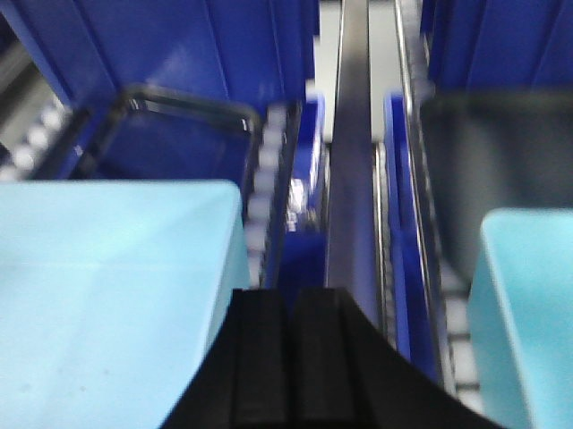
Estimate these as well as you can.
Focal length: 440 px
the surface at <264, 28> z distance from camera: 0.443 metres.
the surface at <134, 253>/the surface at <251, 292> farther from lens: The surface at <134, 253>.
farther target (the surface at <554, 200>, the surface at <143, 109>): The surface at <143, 109>.
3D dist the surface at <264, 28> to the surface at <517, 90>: 0.281 metres.
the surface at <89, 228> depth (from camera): 0.345 metres.
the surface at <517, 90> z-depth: 0.488 metres.
